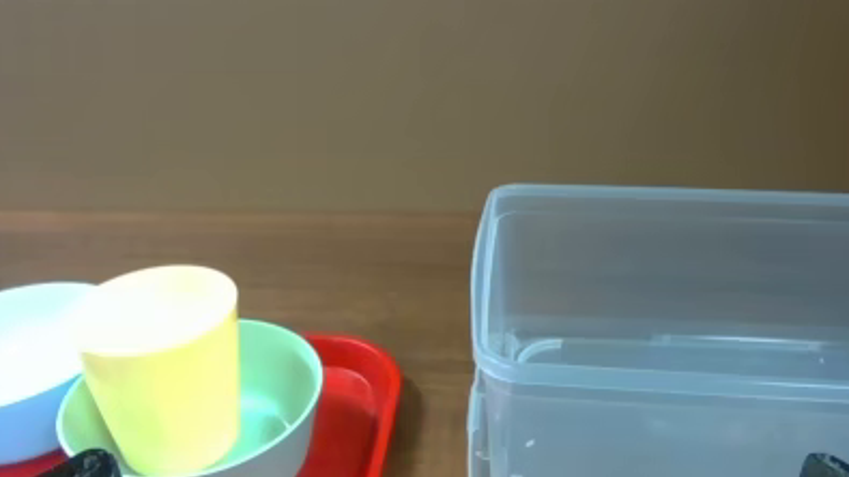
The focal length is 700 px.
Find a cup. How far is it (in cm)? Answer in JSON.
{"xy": [151, 321], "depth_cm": 30.9}
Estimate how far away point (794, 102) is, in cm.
57.3
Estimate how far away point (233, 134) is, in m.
0.61
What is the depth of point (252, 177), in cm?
62.5
